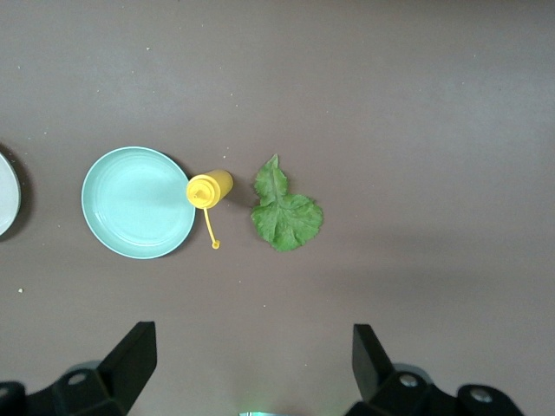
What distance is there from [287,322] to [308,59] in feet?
1.579

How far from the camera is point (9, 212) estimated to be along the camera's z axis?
593 mm

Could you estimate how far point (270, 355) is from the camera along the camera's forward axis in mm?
666

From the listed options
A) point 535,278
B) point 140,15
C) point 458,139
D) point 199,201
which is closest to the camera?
point 199,201

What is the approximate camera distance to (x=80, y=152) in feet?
1.928

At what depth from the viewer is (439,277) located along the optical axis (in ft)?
2.072

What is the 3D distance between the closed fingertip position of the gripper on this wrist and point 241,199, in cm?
45.1

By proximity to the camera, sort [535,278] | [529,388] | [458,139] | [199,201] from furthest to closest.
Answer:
[529,388]
[535,278]
[458,139]
[199,201]

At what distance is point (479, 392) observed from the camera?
0.096 m

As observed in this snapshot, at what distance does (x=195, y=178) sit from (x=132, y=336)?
0.340 metres

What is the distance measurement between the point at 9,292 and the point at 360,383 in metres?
0.756

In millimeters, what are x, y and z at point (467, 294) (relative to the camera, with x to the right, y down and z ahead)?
(360, 163, 638)

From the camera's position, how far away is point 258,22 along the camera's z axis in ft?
1.791

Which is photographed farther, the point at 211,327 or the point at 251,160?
the point at 211,327

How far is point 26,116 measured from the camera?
0.576 meters

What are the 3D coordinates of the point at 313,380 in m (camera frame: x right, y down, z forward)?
(0.068, 0.346, 0.677)

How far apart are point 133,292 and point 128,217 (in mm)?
150

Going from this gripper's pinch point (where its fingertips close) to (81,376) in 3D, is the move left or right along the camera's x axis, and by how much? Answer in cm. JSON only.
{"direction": "left", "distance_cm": 5.4}

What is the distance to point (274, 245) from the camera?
61.2 cm

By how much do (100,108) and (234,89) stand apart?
0.235 meters

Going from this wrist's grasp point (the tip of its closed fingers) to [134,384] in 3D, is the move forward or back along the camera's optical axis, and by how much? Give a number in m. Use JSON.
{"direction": "back", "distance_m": 0.036}

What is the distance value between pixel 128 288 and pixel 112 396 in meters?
0.581

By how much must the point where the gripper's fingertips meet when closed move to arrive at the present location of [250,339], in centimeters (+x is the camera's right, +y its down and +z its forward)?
(-4.7, 19.6, 49.5)

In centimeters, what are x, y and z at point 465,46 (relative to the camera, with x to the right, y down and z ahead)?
(30.9, -27.2, 55.3)

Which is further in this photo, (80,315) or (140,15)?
(80,315)

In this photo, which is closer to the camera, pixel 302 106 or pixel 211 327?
pixel 302 106

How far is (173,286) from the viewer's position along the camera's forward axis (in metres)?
0.638
